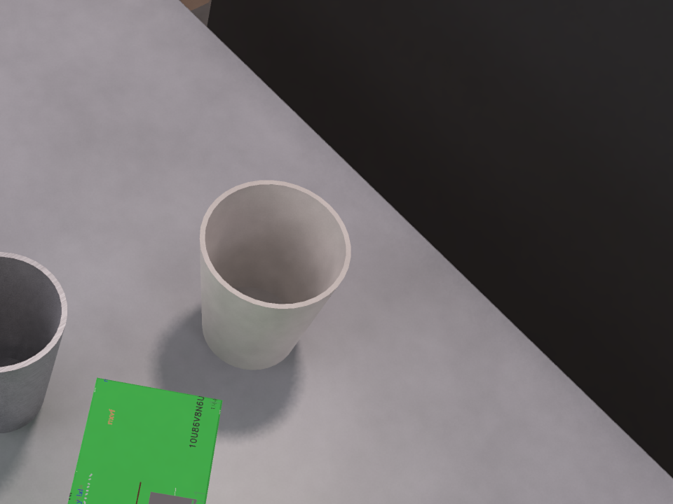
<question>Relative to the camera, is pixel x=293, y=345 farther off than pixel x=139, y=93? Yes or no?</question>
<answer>No</answer>
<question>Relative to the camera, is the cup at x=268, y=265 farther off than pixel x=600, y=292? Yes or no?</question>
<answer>No</answer>
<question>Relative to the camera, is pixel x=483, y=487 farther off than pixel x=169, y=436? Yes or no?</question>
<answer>Yes</answer>
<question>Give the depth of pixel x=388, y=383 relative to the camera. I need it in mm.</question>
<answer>Approx. 775 mm</answer>
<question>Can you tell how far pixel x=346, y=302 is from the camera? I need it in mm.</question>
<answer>Approx. 802 mm</answer>
